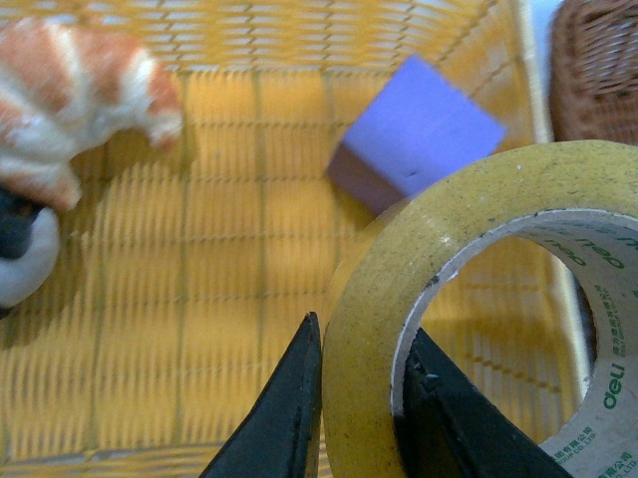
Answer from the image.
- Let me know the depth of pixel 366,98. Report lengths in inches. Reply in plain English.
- The depth of pixel 366,98 is 9.7 inches.
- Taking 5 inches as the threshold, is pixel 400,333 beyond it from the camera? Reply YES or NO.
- NO
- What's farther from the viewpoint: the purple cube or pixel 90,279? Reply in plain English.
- Measured from the camera, the farther of the purple cube and pixel 90,279 is pixel 90,279.
